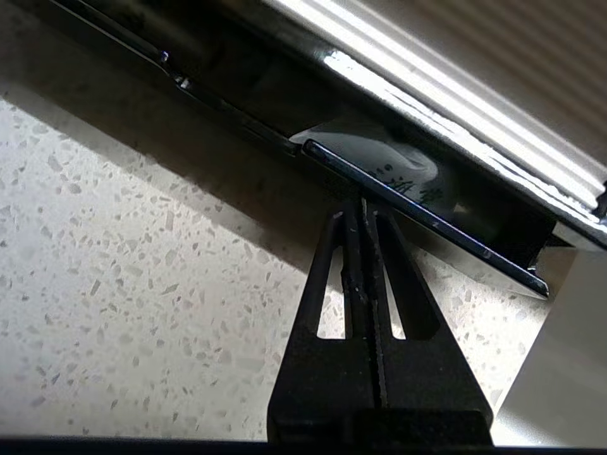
what is distance of pixel (190,275) to the camera ~16.6 cm
what is distance of pixel (70,297) to the camera ~16.2 cm
what is distance of the ribbed panel seen at (487,70) to the camera ~10.5 cm
